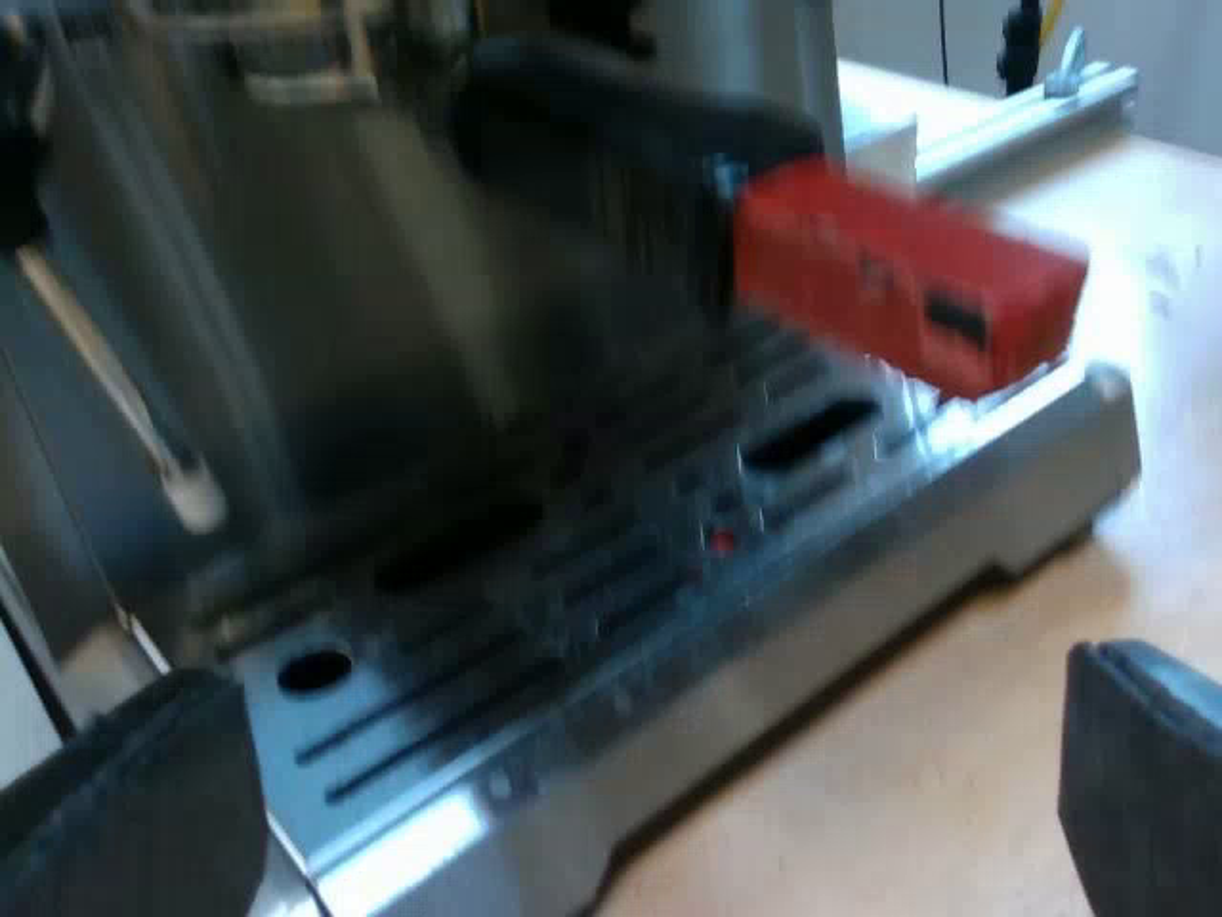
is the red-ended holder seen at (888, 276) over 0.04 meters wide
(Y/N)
N
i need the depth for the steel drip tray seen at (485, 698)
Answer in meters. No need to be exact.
0.28 meters
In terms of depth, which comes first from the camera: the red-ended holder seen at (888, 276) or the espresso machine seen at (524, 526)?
the red-ended holder
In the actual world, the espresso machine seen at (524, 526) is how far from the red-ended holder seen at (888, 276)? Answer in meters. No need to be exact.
0.20 meters
